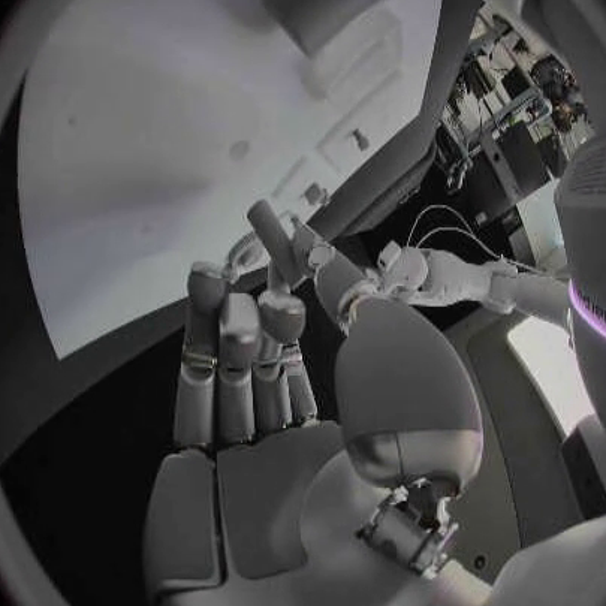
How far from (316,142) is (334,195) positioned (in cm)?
19.6

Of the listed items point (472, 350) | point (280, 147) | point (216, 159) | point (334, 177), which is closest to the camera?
point (216, 159)

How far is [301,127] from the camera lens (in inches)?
5.91

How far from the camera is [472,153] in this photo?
0.783 m

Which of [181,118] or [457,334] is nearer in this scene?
[181,118]

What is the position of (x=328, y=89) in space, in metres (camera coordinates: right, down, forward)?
(0.017, -0.138, 0.126)

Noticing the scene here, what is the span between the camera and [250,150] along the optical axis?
0.431 ft

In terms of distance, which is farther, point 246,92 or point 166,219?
point 166,219

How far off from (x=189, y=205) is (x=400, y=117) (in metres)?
0.292

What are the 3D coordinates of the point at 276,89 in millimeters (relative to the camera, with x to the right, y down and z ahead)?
(-19, -109, 101)

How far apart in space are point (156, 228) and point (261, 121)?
0.092 meters

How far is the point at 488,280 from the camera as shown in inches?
15.06

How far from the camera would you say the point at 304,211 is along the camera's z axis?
320 mm

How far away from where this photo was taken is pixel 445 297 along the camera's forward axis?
396 millimetres

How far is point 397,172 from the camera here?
0.548 m

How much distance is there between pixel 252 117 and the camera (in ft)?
0.351

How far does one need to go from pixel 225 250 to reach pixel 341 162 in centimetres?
18.0

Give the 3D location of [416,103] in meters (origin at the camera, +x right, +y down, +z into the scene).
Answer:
(0.163, -0.241, 0.213)

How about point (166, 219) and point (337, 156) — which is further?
point (337, 156)

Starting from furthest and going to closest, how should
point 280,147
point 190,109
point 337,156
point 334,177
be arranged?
point 334,177
point 337,156
point 280,147
point 190,109

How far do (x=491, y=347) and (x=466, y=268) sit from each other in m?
2.256

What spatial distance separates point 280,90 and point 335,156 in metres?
0.134

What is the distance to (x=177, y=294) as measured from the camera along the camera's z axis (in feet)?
0.738
